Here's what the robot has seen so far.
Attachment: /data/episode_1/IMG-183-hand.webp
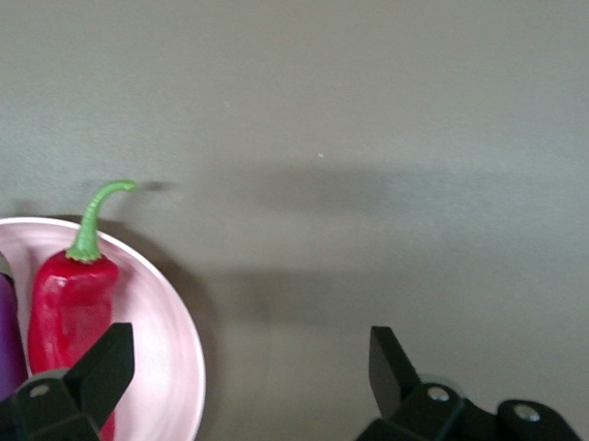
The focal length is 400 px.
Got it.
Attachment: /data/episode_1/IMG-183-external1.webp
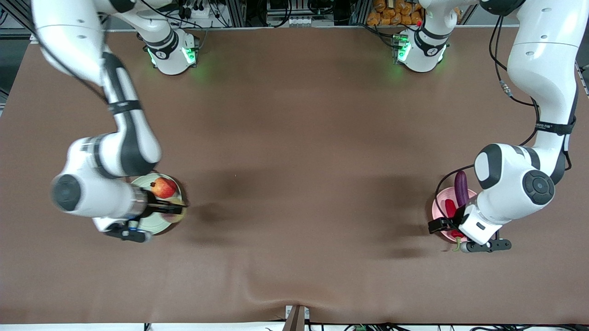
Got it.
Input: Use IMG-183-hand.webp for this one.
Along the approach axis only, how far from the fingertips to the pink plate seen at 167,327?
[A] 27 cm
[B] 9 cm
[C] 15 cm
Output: B
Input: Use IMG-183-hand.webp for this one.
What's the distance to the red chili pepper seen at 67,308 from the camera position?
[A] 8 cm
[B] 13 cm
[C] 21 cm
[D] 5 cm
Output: C
